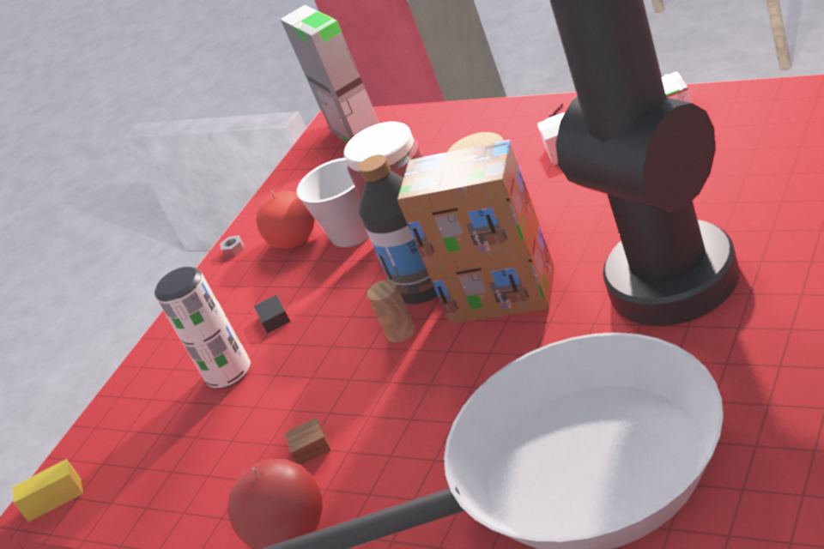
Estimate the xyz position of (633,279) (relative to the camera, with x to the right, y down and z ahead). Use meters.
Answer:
(0.212, 0.005, 1.219)

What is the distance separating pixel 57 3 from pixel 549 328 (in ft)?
14.711

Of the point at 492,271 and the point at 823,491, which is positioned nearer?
the point at 823,491

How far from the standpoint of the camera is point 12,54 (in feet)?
16.305

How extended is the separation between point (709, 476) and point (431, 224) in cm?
36.9

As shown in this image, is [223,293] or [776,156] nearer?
[776,156]

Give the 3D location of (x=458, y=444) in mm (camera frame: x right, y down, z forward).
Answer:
(41, 150, 1118)

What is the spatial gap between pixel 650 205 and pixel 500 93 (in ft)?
7.137

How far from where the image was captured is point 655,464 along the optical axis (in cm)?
106.7

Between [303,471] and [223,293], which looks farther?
[223,293]

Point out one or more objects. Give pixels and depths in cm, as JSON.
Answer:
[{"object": "bottle", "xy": [392, 232], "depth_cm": 131.0}, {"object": "box", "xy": [330, 72], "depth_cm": 160.8}]

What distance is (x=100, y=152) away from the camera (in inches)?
155.94

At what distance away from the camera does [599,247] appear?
133.6 centimetres

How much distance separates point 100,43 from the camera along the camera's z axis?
186.20 inches

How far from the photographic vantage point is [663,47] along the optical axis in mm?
3280

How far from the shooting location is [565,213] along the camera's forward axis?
55.37 inches

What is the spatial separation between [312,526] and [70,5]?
448.9cm

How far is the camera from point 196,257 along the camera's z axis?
324.9 cm
